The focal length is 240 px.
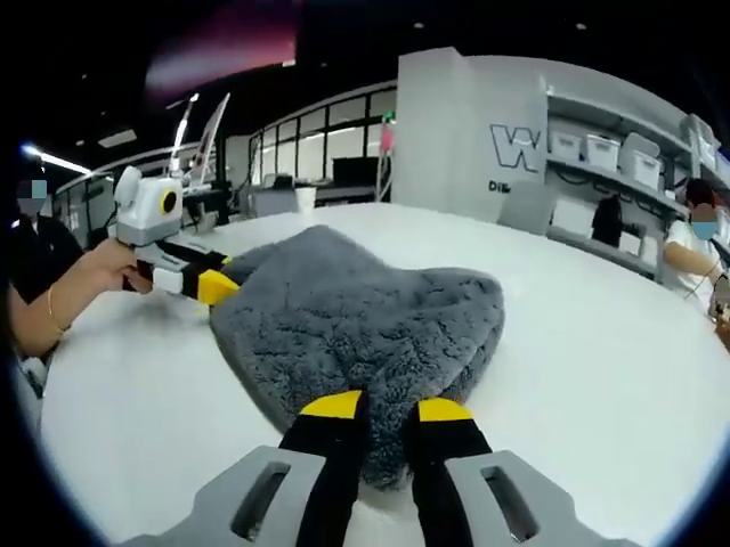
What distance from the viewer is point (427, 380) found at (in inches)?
3.88

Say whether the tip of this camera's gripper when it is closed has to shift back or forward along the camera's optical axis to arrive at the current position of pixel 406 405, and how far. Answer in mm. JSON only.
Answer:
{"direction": "back", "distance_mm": 35}

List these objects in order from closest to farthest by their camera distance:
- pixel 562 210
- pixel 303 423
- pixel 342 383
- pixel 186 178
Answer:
pixel 303 423 → pixel 342 383 → pixel 562 210 → pixel 186 178

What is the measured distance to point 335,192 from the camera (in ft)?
7.40

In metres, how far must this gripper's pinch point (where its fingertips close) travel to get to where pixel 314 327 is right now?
0.06

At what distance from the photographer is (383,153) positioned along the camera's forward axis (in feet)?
7.74

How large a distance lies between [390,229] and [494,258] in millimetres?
257

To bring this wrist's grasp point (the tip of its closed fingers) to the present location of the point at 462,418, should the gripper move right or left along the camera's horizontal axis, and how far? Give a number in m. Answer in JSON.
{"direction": "right", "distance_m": 0.021}

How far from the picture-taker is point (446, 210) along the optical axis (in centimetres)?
242.3

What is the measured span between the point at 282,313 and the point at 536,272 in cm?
41.5

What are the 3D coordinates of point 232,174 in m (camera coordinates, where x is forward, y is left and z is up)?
(4.338, 3.355, 2.503)

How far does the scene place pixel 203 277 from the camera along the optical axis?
0.17 metres

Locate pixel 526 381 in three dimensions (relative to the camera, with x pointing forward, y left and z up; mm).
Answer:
(151, -113, -75)

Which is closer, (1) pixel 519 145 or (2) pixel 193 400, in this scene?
(2) pixel 193 400

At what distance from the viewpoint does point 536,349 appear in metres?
0.19

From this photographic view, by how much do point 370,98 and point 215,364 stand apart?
407.5cm

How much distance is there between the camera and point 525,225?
1.35 metres

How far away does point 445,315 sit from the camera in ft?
0.43

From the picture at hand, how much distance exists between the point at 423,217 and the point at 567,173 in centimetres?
198.3

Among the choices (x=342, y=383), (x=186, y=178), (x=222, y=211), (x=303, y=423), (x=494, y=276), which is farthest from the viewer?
(x=186, y=178)

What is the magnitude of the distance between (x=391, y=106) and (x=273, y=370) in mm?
3776

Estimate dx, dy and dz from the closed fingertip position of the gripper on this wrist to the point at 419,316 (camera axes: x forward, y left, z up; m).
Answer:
(0.007, -0.011, 0.037)

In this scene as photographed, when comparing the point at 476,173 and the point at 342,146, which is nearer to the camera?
the point at 476,173

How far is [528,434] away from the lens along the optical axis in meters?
0.11

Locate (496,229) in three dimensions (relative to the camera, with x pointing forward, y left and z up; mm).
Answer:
(723, -390, 183)

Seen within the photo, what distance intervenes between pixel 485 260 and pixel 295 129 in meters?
5.26
